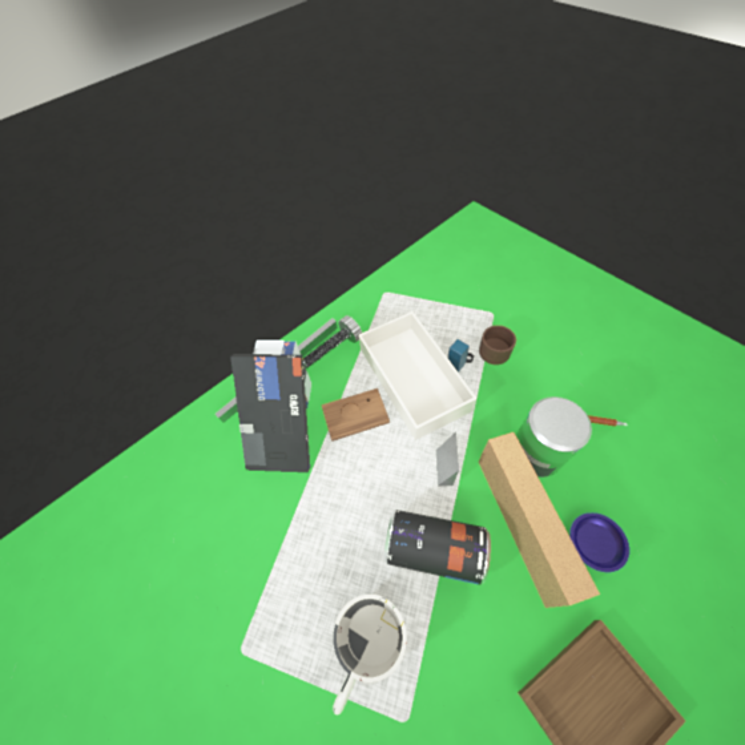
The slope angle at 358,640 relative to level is 0 degrees.
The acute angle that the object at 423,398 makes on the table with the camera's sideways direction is 63 degrees.
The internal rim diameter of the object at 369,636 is 7.1 cm.
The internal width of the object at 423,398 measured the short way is 9.6 cm.
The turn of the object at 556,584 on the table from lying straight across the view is 73 degrees.
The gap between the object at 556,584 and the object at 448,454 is 3.9 cm.
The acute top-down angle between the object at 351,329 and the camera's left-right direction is 43 degrees.
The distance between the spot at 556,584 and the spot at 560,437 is 16.2 cm.
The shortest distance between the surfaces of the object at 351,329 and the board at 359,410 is 6.9 cm.
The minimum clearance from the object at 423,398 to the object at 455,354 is 0.8 cm.
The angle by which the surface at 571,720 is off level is 0 degrees.
